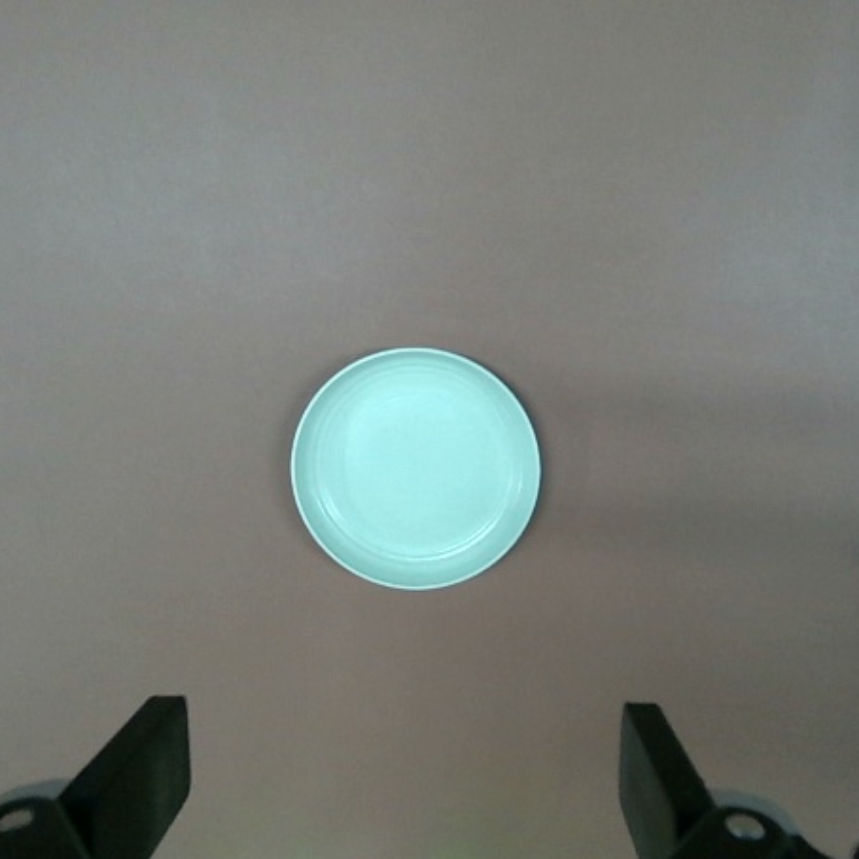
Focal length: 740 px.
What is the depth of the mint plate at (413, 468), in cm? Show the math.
Actual size: about 20.1 cm
Edge pixels: (290, 469), (542, 469)
Size in the image = 542 - 290 = 252 px
Depth = focal length * actual size / size in the image = 740 * 20.1 / 252 = 59.0 cm
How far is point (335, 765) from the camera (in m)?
0.675
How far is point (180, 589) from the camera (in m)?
0.635
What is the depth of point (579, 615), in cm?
64.4
